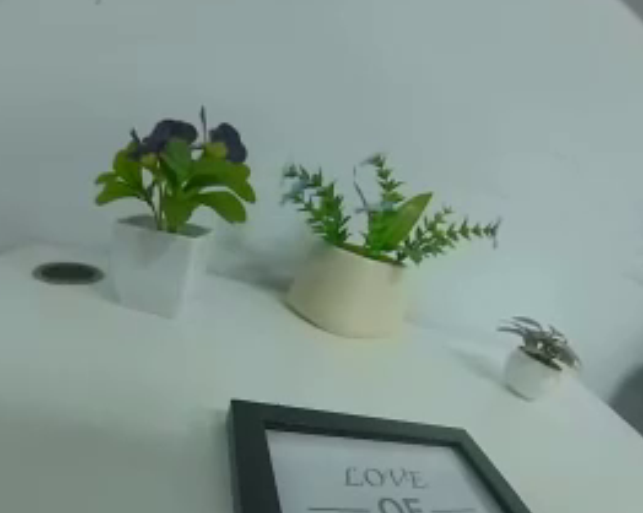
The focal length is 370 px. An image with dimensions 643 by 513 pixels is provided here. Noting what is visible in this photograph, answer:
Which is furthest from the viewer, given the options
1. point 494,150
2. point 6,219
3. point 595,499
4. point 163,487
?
point 494,150

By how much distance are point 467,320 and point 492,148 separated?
0.786ft

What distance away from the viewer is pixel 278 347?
0.29 m

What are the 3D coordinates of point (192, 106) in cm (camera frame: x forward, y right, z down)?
(41.3, -13.6, -17.3)

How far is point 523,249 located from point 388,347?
0.30 meters

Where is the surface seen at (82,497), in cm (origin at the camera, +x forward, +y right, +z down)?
(9.9, -9.1, 8.4)

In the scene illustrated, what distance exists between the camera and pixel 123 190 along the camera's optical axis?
0.28 metres

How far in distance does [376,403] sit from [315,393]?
0.05 m

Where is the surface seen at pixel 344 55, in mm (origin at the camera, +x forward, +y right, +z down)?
(434, 29, -231)

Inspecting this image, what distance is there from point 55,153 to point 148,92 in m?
0.13

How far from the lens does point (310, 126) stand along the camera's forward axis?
44.3 centimetres

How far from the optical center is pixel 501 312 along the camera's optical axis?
0.55 meters

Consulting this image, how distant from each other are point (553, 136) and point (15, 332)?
25.10 inches

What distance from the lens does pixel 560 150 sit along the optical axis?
508mm

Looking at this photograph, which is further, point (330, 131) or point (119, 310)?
point (330, 131)

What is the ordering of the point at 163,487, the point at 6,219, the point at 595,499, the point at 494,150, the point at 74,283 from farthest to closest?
the point at 494,150
the point at 6,219
the point at 74,283
the point at 595,499
the point at 163,487

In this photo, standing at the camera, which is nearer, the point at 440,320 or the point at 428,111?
the point at 428,111

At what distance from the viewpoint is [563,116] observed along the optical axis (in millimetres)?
498

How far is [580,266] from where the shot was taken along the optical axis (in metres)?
0.56

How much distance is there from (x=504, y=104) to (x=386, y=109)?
160 millimetres

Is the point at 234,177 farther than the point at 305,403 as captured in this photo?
Yes

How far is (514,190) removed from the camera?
50.9 centimetres

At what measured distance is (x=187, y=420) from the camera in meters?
0.16
